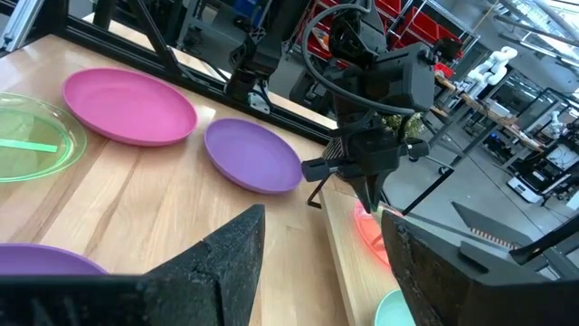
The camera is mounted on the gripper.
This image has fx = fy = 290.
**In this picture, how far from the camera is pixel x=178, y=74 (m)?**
I'd estimate 0.6 metres.

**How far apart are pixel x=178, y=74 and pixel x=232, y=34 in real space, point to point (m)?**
~2.3 metres

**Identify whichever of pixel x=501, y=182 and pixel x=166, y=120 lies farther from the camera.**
Pixel x=501, y=182 is the farther one.

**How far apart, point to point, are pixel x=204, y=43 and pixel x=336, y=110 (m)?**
2.6 metres

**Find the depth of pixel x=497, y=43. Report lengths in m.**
I'd estimate 4.3 metres.

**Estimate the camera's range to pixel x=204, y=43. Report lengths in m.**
Somewhere near 2.6 metres.

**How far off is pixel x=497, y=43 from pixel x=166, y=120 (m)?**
Roughly 5.3 metres in a straight line.

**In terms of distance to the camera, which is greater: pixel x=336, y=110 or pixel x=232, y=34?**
The farther one is pixel x=232, y=34.

